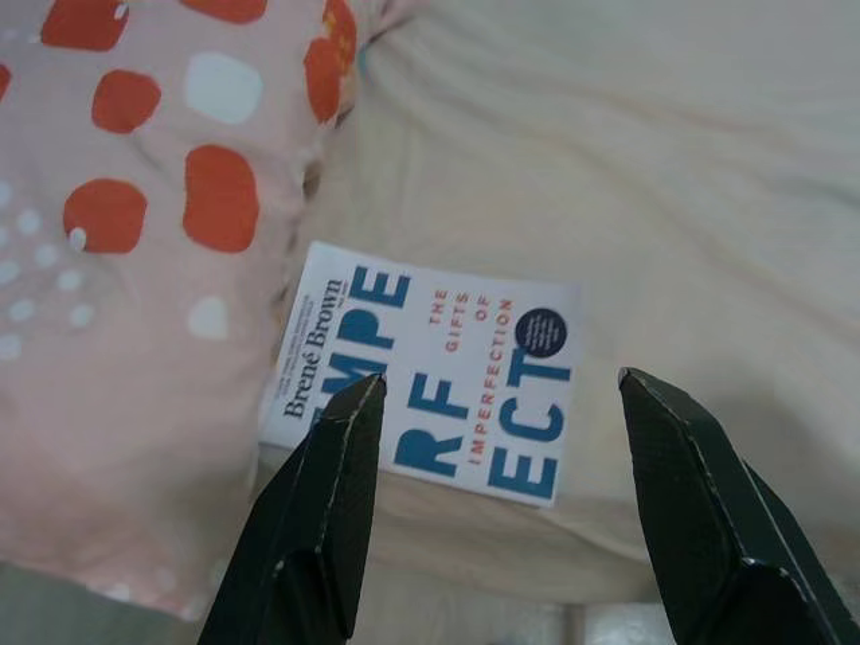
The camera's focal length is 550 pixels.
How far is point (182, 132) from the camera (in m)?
0.322
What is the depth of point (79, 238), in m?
0.290
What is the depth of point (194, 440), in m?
0.297
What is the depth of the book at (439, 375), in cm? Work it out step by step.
Physical span ~ 18.6 cm
Endpoints: (281, 349), (570, 397)
Span in the image = sqrt((570 - 281)**2 + (397 - 349)**2) = 293 px
Depth = focal length * physical span / span in the image = 550 * 18.6 / 293 = 34.9 cm
